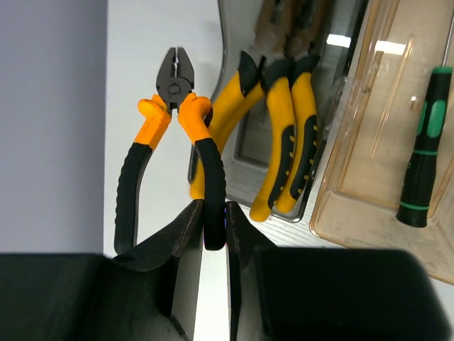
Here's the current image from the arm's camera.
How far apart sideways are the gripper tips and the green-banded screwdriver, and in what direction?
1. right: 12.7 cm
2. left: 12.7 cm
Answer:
1.
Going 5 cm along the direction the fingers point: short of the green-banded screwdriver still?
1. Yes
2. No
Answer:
2.
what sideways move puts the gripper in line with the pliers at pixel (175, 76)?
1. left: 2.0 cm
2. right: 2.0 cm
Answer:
1.
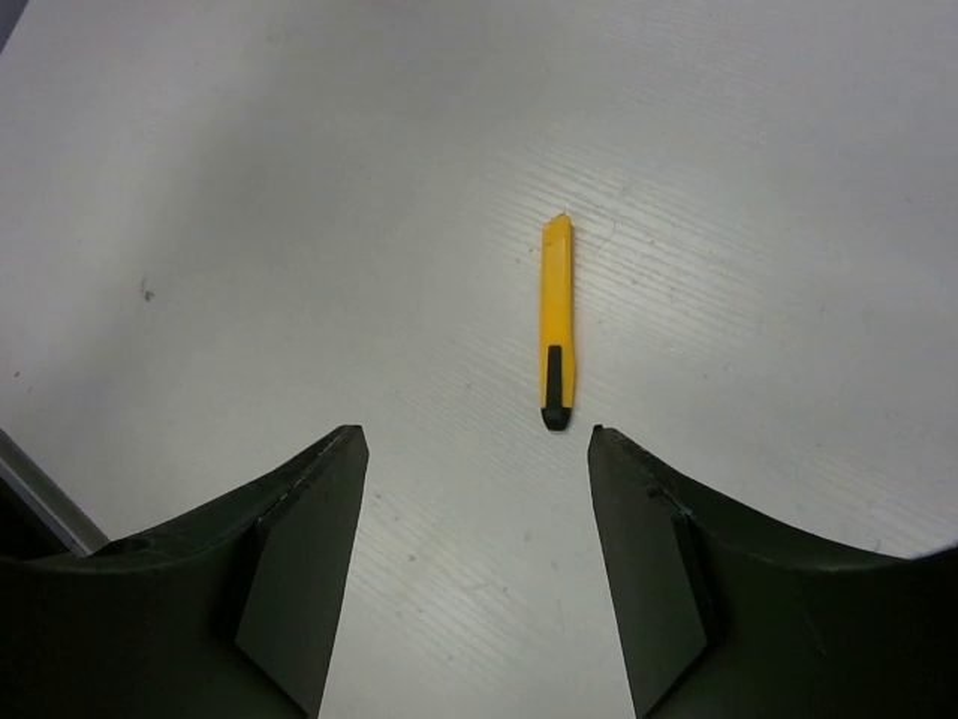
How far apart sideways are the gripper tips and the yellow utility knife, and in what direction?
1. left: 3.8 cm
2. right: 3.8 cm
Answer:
2.
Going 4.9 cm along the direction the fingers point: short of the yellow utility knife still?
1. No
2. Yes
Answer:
2.
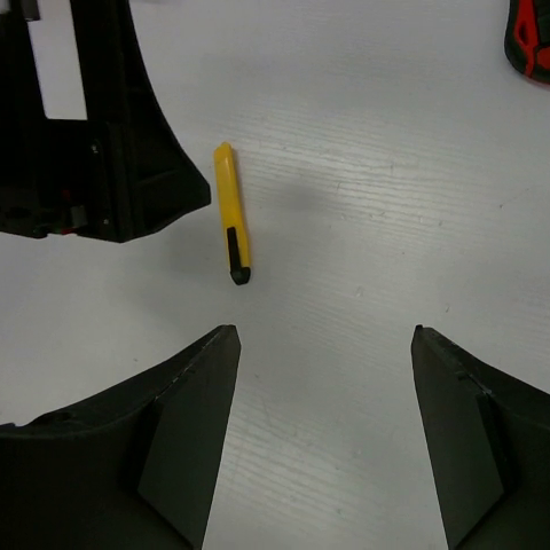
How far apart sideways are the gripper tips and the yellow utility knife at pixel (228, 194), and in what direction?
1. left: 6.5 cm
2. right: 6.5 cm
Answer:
1.
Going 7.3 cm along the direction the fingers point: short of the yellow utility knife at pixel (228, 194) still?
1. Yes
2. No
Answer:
1.
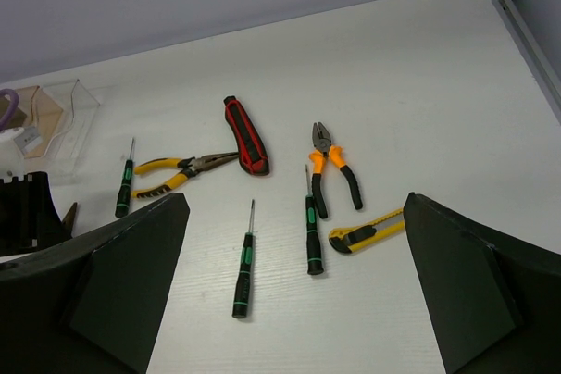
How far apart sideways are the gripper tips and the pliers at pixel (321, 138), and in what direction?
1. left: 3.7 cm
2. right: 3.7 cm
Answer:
2.
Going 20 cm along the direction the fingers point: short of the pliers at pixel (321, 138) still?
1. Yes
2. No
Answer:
1.
